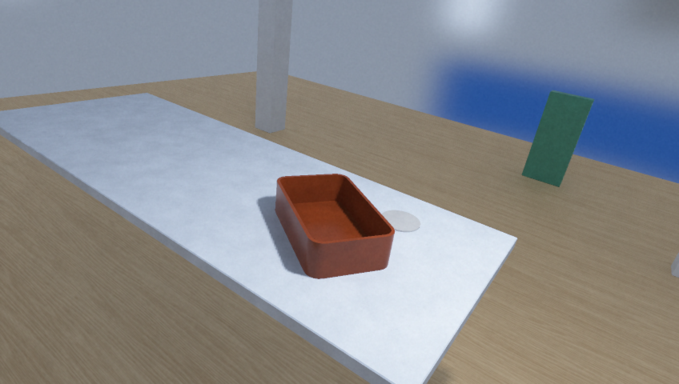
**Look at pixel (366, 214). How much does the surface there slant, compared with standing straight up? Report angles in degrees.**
0°.

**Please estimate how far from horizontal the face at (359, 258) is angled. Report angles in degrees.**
90°.

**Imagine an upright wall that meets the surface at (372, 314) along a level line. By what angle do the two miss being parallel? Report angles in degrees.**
90°.

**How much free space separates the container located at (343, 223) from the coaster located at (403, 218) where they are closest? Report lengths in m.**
0.059 m.

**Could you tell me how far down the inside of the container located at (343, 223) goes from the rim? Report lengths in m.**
0.073 m.

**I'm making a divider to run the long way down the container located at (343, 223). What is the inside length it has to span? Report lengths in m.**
0.277 m.

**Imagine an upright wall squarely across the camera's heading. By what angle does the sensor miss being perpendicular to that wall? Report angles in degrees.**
64°.

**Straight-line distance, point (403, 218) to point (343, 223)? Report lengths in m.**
0.160 m.

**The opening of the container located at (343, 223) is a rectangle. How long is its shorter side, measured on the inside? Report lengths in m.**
0.167 m.

